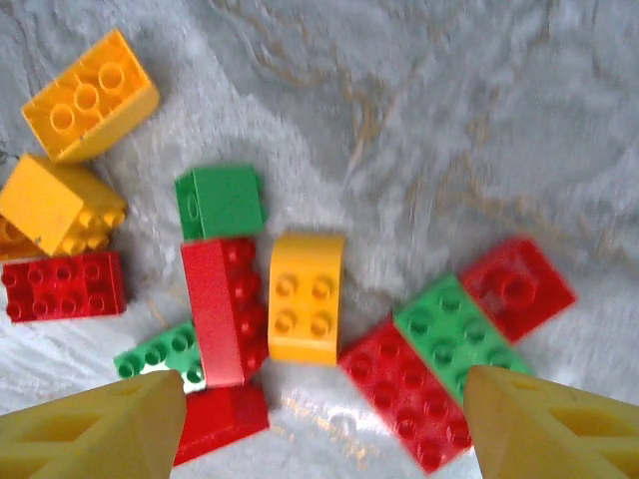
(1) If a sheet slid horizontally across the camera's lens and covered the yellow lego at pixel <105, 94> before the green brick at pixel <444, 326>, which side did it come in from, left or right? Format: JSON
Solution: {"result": "left"}
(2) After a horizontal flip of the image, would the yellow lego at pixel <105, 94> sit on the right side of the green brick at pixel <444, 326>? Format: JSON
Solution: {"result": "yes"}
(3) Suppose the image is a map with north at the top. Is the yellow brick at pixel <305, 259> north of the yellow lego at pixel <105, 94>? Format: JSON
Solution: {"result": "no"}
